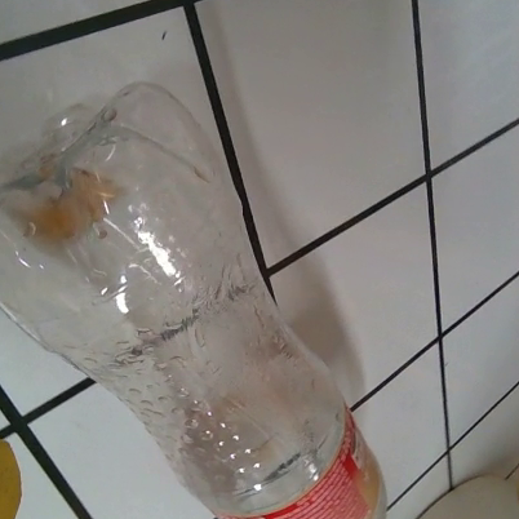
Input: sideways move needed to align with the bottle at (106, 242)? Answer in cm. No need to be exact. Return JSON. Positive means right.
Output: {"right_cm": -3}
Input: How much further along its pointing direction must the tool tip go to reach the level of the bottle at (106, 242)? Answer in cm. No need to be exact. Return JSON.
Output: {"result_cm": 3}
